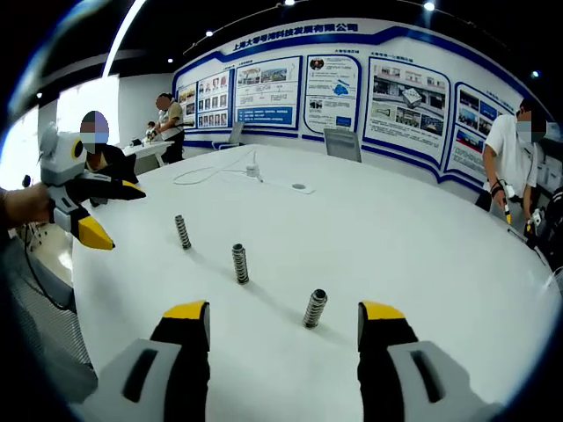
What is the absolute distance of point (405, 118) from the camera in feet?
4.770

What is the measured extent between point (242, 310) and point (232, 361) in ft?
0.213

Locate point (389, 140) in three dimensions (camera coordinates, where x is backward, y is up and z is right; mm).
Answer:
(-1682, 857, 1156)

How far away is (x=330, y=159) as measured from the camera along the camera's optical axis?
3.112 ft

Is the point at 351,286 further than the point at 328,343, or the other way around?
the point at 351,286

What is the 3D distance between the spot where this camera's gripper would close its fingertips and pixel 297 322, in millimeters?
78

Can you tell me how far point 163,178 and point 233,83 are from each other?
2.726m

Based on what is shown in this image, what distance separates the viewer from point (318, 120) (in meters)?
2.035

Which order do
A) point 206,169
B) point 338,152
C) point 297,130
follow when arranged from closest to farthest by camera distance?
point 206,169, point 338,152, point 297,130

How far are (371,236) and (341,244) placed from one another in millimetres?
76

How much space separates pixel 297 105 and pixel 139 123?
12.313 feet

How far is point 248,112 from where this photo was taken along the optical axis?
248.3cm

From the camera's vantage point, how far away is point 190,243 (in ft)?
0.947

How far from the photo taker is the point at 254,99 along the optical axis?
2333 millimetres

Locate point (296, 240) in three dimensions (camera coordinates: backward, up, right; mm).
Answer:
(-314, -39, 19)

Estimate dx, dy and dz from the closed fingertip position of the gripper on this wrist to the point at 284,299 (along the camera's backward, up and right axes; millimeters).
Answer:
(-83, -37, -4)

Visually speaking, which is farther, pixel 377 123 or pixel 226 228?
pixel 377 123

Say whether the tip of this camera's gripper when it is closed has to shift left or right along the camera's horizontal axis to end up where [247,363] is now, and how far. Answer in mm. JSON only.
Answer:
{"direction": "left", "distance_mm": 40}

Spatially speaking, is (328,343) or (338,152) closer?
(328,343)

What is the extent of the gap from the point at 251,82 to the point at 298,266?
2922mm

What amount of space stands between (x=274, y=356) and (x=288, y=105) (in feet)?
8.435

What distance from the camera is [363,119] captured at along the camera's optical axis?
1730mm

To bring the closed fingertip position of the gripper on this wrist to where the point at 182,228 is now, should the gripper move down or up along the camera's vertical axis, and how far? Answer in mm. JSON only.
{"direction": "up", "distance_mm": 45}

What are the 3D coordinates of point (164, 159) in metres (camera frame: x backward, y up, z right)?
(-2.026, 0.785, -1.632)

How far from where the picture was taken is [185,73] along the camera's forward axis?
2770 mm

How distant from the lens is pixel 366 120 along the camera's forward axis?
1725mm

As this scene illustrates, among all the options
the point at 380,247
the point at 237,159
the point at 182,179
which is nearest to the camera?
the point at 380,247
